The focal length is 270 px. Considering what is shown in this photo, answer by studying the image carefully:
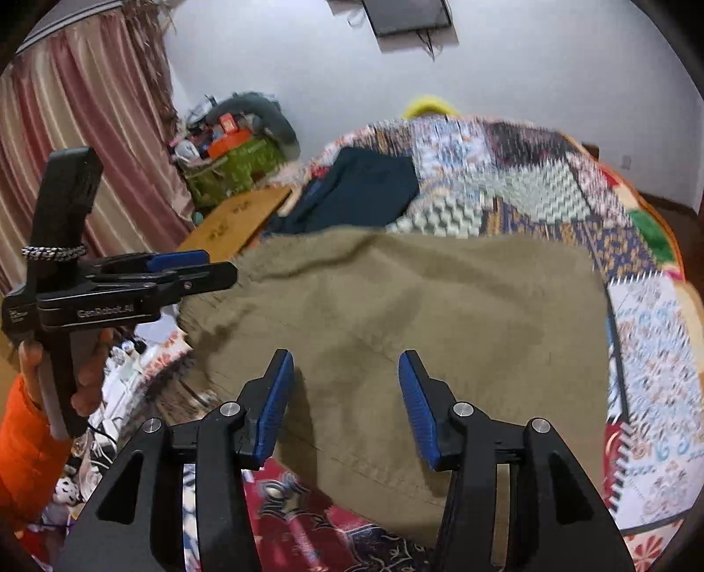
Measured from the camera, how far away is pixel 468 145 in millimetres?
552

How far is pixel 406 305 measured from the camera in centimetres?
19.0

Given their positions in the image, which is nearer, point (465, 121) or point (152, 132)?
point (465, 121)

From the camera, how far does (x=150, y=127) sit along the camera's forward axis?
1.264m

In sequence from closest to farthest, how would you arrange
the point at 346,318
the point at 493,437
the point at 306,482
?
the point at 493,437 → the point at 306,482 → the point at 346,318

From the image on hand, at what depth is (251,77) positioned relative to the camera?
1.283 meters

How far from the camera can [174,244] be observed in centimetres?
147.1

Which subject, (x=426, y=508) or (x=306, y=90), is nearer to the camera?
(x=426, y=508)

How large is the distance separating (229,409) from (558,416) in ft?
0.584

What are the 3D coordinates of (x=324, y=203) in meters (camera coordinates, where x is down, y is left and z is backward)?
(-0.170, 0.037, -0.503)

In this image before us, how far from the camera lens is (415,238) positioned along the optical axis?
0.241 meters

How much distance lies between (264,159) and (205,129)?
1.757 feet

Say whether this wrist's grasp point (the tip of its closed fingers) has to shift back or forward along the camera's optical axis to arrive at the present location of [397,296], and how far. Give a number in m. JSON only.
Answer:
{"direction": "forward", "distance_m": 0.067}

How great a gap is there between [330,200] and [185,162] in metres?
1.543

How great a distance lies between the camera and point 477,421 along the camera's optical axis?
0.069 metres

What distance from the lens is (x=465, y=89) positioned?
100.9 centimetres

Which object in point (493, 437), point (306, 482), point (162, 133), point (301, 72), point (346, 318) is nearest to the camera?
point (493, 437)

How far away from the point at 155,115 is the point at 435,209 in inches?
81.87

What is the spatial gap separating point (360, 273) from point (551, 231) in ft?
1.090

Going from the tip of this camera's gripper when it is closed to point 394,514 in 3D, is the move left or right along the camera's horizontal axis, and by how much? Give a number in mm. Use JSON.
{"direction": "right", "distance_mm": 22}

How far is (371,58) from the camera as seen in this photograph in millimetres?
1048

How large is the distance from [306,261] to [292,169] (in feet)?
3.136

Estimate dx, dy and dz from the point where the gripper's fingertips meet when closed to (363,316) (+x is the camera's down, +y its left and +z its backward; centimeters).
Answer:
(-2.0, -1.2, -5.5)

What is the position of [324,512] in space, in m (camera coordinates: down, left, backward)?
(0.111, 0.010, -0.103)

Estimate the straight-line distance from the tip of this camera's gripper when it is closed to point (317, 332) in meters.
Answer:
0.054

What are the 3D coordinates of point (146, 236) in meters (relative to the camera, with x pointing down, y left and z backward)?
(-0.334, 1.207, -1.315)

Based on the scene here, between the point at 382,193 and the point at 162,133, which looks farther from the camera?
the point at 162,133
